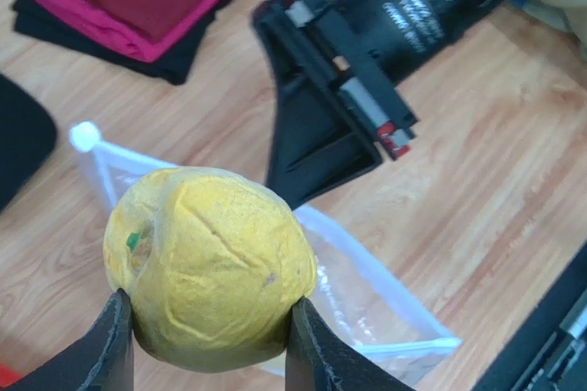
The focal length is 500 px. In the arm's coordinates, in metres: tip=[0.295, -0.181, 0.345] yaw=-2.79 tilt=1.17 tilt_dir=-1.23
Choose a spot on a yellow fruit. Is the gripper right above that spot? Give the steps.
Yellow fruit: pixel (207, 249)
Where the gripper would land: (217, 310)
Offset right in the image ≈ -0.003 m
Offset up in the image ≈ 0.012 m
Image right, in the arm's axes = (cos(yaw), sin(yaw)) = (cos(-2.79), sin(-2.79)) = (-0.939, -0.344)
Image up, in the arm's axes = (-sin(yaw), cos(yaw)) = (0.344, -0.939)
Move = offset right · image right + offset up · image up = -0.003 · (-0.939, -0.344) + 0.012 · (0.344, -0.939) = (0.007, -0.010) m
Goal = tip + move = (0.295, -0.181) + (0.007, -0.010) = (0.302, -0.191) m
Distance to move = √(0.007² + (-0.010)²) = 0.012 m
Lined up (within 0.02 m)? 0.012 < 0.02, so yes
